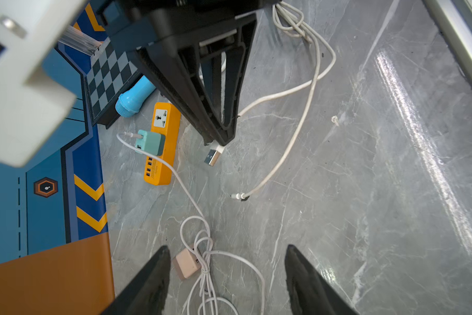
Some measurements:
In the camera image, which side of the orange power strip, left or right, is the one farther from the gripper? Left.
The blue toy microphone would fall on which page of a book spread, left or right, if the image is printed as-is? Left.
